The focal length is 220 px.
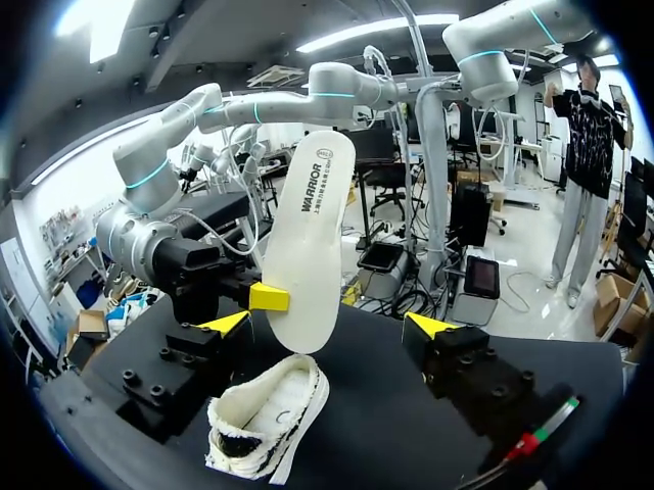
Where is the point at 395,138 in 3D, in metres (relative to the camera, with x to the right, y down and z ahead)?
(0.449, -0.681, 1.288)

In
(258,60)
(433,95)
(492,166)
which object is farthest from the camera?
(492,166)

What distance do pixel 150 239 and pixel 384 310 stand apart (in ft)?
3.721

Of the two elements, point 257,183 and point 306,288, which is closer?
point 306,288

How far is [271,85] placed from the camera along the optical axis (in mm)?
4276

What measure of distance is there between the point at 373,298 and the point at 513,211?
2240mm

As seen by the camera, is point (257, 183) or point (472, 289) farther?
point (257, 183)

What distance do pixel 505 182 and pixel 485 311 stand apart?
269.1 centimetres

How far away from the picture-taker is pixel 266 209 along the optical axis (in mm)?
2221

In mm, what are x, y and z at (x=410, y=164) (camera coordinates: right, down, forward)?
(539, -498, 1305)

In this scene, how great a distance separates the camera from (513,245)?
1.446 metres

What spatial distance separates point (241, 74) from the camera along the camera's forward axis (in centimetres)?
344.8

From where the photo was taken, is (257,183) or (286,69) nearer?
(257,183)

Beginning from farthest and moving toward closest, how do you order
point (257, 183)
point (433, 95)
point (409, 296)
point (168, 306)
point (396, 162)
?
point (257, 183), point (396, 162), point (409, 296), point (433, 95), point (168, 306)

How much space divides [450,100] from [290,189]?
2.966 feet

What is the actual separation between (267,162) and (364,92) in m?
2.267

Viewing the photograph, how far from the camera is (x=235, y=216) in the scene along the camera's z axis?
1352 mm

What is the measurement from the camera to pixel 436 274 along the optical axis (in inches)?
42.57

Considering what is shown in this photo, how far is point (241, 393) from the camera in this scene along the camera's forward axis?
187 millimetres

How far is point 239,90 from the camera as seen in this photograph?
3.689 m

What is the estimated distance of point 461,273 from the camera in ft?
3.077

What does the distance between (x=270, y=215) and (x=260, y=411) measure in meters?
2.295

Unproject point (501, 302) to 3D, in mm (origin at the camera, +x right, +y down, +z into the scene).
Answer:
(1096, 401, 1009)
